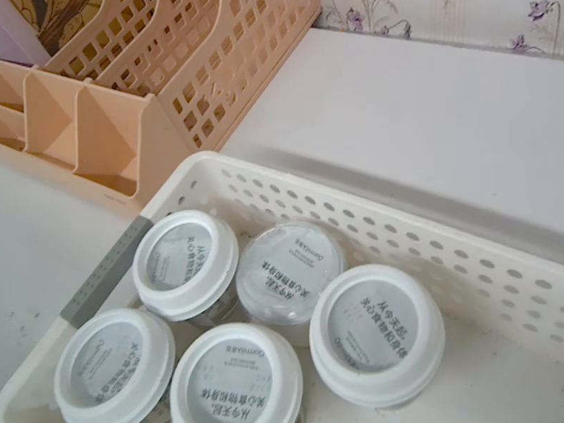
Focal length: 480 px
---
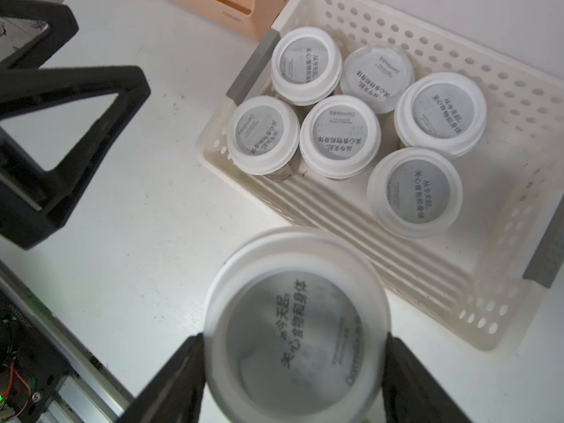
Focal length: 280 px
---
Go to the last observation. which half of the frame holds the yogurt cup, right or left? right
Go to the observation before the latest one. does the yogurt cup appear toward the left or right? right
